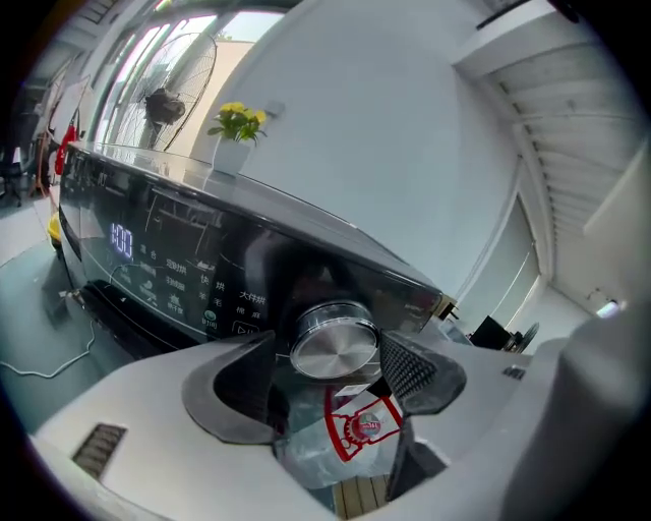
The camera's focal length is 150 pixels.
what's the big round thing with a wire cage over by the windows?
it's a large electric fan.
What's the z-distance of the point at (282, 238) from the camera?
0.079 m
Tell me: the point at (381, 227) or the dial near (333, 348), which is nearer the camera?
The dial near (333, 348)
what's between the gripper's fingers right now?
a round silver knob
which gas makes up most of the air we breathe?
nitrogen
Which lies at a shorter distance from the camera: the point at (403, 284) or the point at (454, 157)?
The point at (403, 284)
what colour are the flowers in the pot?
the flowers are yellow.
